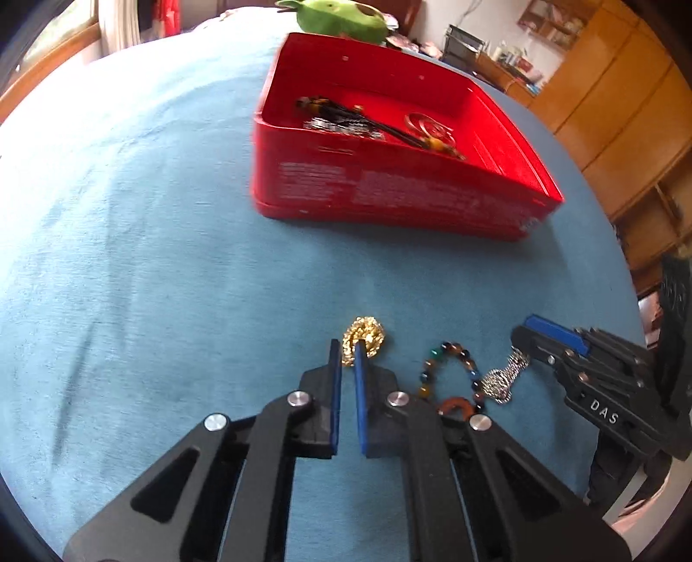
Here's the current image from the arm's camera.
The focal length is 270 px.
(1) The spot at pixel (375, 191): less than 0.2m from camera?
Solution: Yes
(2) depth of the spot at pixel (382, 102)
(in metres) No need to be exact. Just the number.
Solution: 0.27
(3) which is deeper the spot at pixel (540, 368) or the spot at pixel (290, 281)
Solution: spot at pixel (540, 368)
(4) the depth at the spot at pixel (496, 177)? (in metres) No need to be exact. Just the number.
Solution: 0.14
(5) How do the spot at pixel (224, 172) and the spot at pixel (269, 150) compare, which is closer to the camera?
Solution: spot at pixel (269, 150)
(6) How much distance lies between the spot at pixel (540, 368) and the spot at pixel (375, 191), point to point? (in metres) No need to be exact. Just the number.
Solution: 0.20
